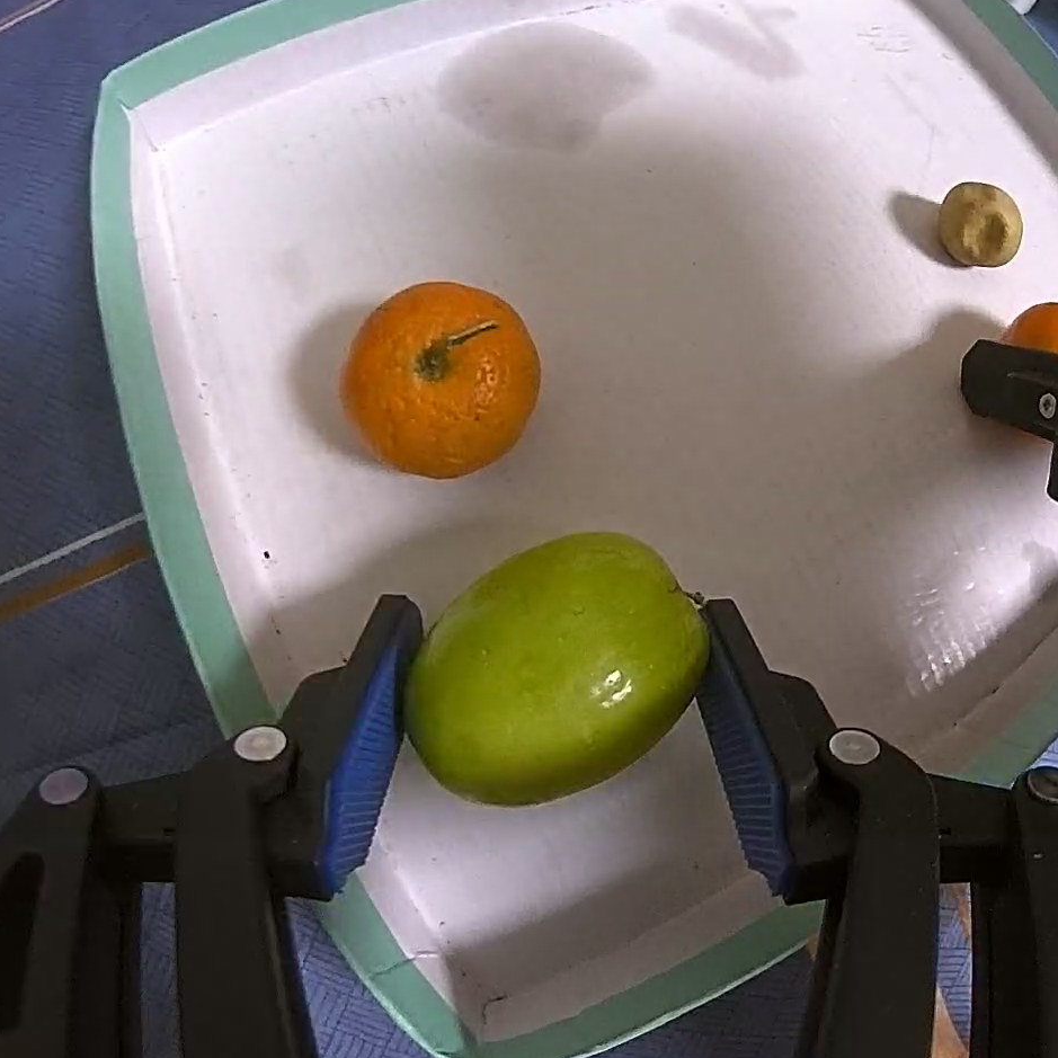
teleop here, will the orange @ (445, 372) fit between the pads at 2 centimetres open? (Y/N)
N

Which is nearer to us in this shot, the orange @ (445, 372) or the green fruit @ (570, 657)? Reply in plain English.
Between the orange @ (445, 372) and the green fruit @ (570, 657), the lens is nearest to the green fruit.

